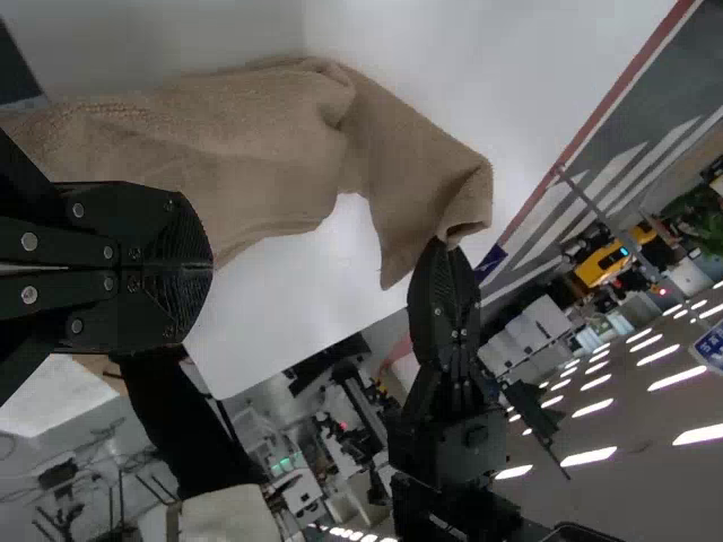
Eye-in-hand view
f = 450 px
Q1. how far away is the towel @ column 270, row 148 from the camera in this shot
In centimetres, please.
A1. 29

Q2. Is it more than 500 cm from the camera to point column 647, row 232? Write 1 for yes and 0 for no.
A2. 1

Q3. Tell me: point column 332, row 361 or point column 611, row 250, which is nearer the camera?
A3. point column 332, row 361

Q4. Determine the distance from the towel @ column 270, row 148 to point column 647, row 232. In centimetres, please.
A4. 959

